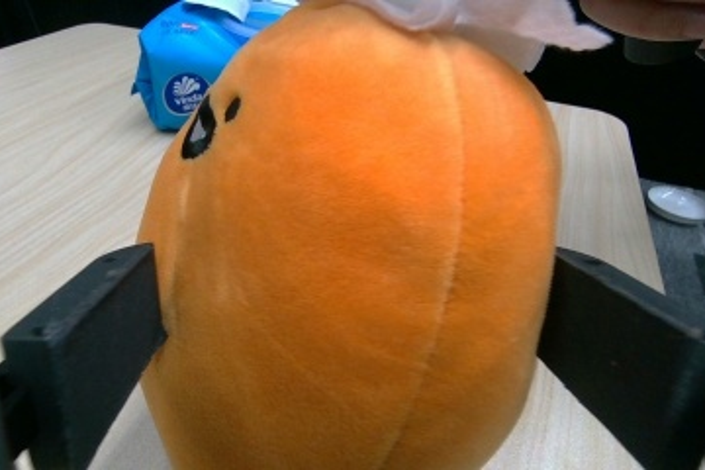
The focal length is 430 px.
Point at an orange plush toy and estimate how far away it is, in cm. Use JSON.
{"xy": [351, 214], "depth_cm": 6.3}
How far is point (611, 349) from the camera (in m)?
0.073
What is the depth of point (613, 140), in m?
0.318
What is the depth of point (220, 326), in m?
0.075
